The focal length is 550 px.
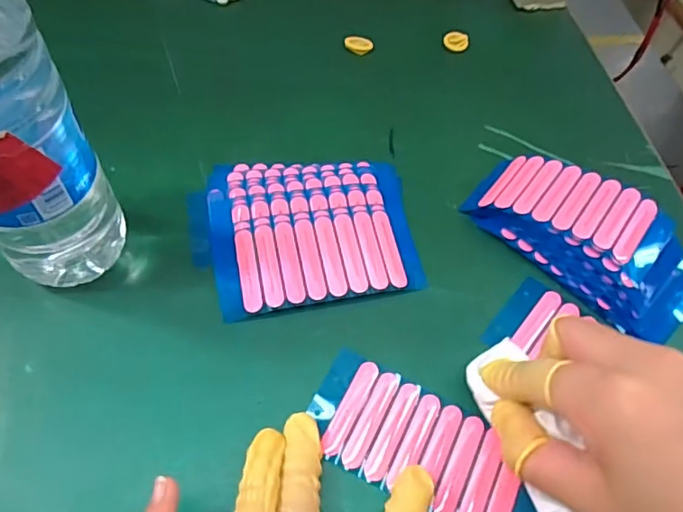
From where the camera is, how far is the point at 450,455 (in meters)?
0.27

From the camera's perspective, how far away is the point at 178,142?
368 mm

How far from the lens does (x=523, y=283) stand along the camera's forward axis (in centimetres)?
32.4

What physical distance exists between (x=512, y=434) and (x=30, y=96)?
0.24 metres

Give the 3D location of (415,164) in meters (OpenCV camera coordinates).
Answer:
(0.050, -0.061, 0.369)

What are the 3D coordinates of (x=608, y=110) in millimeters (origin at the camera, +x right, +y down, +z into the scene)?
(196, -107, 404)

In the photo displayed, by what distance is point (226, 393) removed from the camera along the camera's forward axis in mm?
282

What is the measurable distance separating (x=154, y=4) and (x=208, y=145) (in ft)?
0.51

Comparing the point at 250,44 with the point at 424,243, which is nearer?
the point at 424,243

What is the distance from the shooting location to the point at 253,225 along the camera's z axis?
1.064ft

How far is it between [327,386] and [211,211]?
0.421 feet

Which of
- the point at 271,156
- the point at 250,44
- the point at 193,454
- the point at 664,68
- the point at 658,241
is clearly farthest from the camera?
the point at 664,68

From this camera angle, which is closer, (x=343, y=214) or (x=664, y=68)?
(x=343, y=214)

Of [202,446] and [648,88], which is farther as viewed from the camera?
[648,88]

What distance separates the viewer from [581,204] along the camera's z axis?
31.7 centimetres

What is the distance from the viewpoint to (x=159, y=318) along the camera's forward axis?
30.1 centimetres

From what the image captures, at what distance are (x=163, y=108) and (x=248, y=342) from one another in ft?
0.61

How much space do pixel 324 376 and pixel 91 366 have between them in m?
0.12

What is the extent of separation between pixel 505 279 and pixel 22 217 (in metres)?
0.25

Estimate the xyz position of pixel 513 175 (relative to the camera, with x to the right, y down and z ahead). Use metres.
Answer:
(0.107, -0.050, 0.341)

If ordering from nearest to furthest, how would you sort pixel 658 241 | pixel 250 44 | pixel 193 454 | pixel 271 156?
pixel 193 454 → pixel 658 241 → pixel 271 156 → pixel 250 44

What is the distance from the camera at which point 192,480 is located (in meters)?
0.26

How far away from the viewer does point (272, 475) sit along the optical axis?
0.24m
